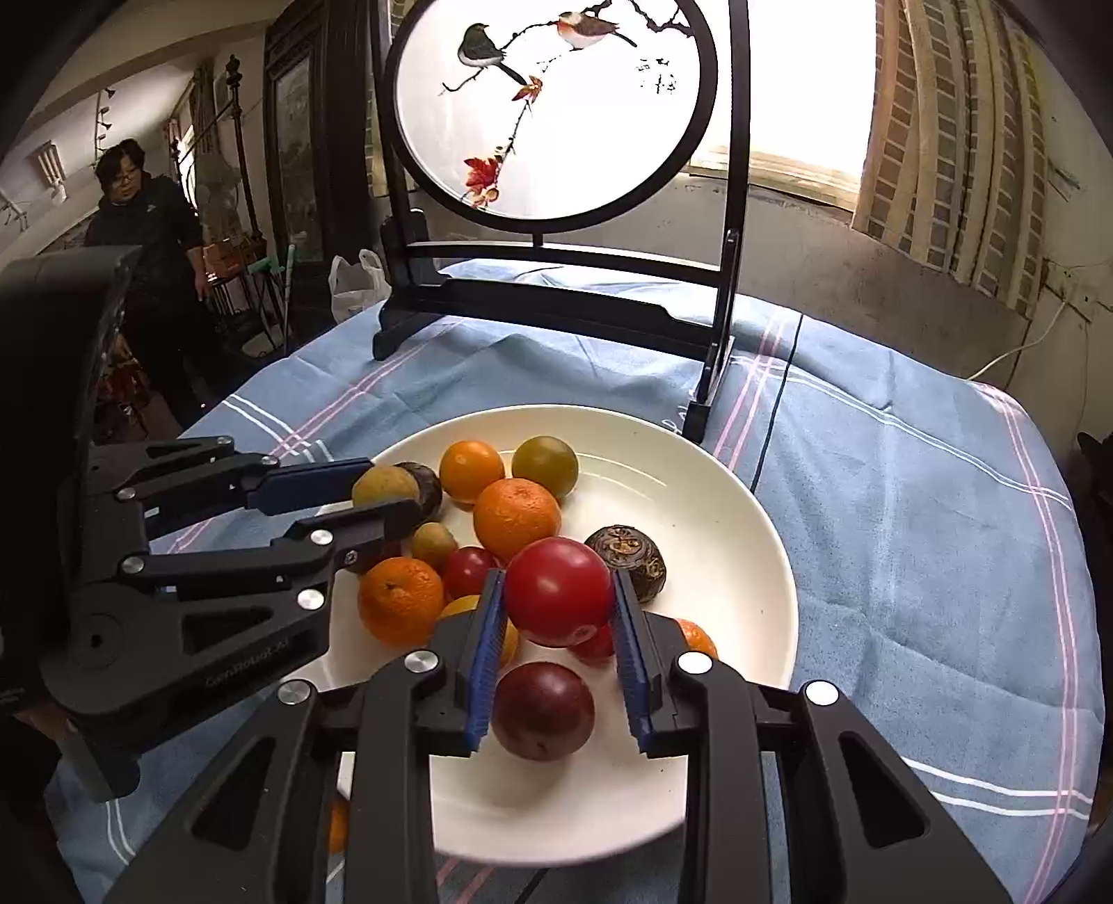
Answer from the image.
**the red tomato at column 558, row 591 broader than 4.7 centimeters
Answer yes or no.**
no

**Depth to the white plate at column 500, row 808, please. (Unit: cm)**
about 13.2 centimeters

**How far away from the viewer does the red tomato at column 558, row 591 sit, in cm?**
about 10.1 centimeters

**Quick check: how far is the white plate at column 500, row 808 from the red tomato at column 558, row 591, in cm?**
about 11.3 centimeters

